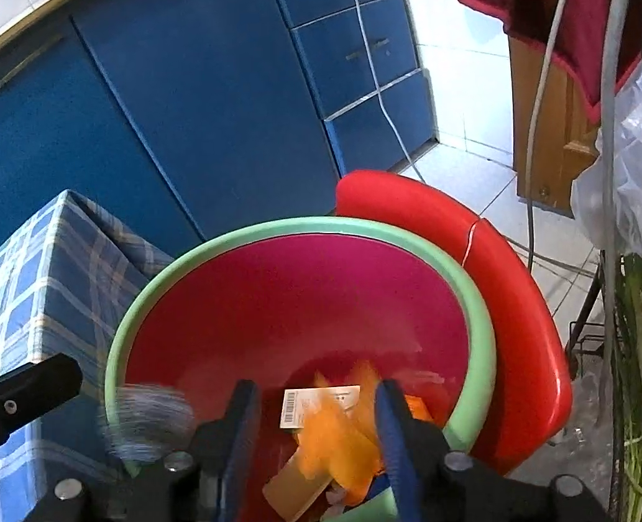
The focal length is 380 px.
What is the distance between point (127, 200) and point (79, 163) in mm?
123

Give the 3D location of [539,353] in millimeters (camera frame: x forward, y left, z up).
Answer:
(179, -120, -48)

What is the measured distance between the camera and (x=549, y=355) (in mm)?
174

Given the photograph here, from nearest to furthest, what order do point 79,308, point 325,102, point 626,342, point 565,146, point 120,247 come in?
point 79,308, point 626,342, point 120,247, point 565,146, point 325,102

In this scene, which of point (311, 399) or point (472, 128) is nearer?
point (311, 399)

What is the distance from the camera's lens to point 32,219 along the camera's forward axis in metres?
0.358

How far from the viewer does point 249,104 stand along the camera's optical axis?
72.7 cm

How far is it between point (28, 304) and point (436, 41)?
1061mm

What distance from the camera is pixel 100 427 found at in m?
0.200

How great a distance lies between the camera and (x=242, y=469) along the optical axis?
3.24 inches

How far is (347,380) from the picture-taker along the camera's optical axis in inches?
15.78

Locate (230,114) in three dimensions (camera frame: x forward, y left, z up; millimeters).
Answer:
(712, 180, 297)

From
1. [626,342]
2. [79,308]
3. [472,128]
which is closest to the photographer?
[79,308]

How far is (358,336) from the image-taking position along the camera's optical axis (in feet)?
1.189

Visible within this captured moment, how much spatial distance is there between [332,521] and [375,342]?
0.748 feet

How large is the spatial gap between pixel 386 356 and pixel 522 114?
0.723m

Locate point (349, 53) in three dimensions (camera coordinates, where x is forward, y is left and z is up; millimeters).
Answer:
(818, -69, 500)

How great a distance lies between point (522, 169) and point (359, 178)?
2.432 ft

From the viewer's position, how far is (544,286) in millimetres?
716

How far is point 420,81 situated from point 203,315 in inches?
38.22

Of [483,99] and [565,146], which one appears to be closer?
[565,146]

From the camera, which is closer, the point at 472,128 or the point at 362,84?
the point at 362,84

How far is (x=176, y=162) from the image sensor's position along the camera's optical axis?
2.245 feet
